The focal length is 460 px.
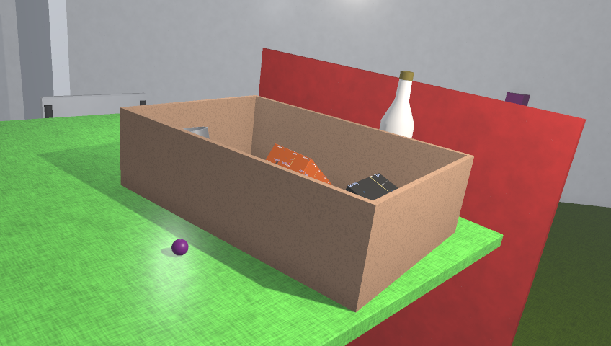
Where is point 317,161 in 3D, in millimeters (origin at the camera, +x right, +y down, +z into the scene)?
(30, -30, 1152)

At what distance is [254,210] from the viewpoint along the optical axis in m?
0.758

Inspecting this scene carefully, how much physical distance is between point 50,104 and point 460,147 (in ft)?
4.885

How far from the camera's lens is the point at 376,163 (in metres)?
1.050

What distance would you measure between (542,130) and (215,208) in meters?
0.880

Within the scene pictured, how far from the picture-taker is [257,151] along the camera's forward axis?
127.2 cm

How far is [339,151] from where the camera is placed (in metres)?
1.106

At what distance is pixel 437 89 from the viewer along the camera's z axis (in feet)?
4.563

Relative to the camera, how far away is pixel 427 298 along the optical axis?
153.1 centimetres

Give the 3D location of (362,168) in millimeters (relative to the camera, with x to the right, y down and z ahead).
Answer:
(133, -11, 1075)

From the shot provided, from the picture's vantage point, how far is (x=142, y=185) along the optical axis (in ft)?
3.107

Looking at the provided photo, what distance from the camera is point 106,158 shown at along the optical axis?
1.141 meters

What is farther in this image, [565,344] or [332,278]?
[565,344]

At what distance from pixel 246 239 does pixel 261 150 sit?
50.8cm

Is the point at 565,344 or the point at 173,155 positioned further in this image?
the point at 565,344

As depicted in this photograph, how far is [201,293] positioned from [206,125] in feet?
1.801

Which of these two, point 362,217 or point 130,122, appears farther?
point 130,122
